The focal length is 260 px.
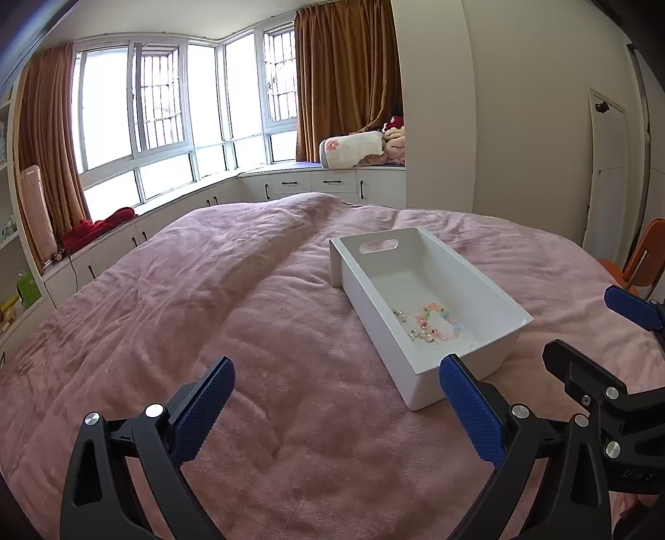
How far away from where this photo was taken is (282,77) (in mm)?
2020

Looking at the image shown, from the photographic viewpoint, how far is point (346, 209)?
0.85 meters

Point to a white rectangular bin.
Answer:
[374, 327]

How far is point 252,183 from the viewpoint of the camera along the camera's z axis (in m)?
1.96

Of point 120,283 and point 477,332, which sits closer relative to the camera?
point 477,332

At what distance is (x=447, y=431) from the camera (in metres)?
0.24

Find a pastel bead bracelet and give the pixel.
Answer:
(440,320)

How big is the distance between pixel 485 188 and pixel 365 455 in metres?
1.38

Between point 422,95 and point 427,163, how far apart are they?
0.38m

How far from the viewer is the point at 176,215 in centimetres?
147.3

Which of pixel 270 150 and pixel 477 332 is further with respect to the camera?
pixel 270 150

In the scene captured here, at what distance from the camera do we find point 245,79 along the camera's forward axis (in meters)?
1.98

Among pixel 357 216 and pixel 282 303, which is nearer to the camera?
pixel 282 303

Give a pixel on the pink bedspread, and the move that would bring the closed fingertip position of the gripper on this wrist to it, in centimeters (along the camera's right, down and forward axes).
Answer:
[207, 299], offset (-22.8, -1.2, 28.7)

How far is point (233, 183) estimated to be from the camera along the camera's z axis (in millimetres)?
1964

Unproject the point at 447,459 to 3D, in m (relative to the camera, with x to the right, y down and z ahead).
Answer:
(0.121, 0.186, 0.209)

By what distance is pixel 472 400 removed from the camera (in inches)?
3.03

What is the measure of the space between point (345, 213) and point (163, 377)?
2.300ft

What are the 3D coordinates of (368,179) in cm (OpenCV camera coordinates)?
(23.1, -72.9, 161.9)

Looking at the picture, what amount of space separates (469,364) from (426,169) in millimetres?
1224
